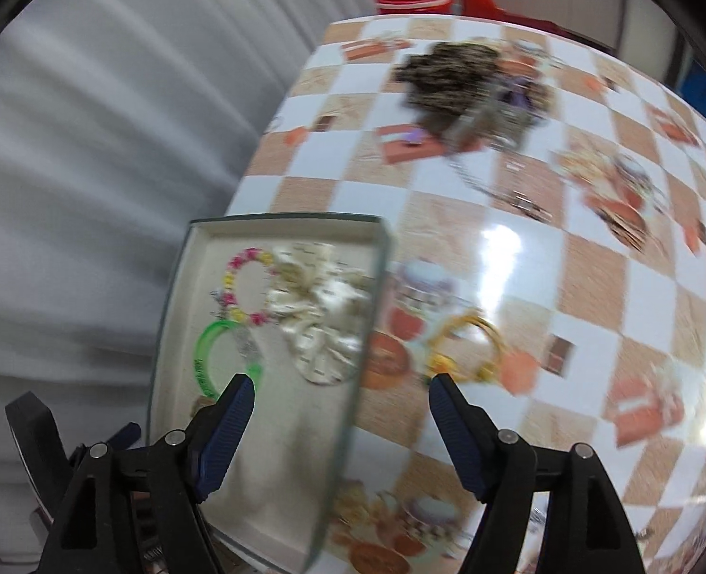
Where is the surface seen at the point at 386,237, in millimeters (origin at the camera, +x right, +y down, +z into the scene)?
(24, -35, 203)

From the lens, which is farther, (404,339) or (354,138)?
(354,138)

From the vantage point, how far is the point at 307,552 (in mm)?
173

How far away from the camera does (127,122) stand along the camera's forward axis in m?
0.292

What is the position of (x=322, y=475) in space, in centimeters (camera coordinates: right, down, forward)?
(-2.3, 14.7, 19.2)

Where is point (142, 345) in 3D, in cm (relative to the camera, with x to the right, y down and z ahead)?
(-40.3, 10.8, 44.3)

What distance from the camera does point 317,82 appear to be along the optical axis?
1.019 ft

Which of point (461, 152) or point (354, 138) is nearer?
point (461, 152)

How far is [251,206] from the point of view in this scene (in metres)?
0.290

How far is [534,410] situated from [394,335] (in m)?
0.119

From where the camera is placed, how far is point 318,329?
18.8 cm

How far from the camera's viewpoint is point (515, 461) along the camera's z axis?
60mm

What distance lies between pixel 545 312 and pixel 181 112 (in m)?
0.585

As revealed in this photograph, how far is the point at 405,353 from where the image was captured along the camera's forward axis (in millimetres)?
202

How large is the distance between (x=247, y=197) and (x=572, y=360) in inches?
13.39

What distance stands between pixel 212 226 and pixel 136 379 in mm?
453

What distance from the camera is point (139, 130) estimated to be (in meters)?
0.316

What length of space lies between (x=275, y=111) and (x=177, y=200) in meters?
0.327

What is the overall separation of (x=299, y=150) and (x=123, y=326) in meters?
0.419

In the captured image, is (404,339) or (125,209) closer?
(404,339)

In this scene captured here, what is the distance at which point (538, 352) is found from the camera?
0.170 metres

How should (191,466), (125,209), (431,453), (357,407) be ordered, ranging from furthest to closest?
(125,209) → (357,407) → (431,453) → (191,466)

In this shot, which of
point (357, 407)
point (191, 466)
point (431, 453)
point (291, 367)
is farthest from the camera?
point (291, 367)
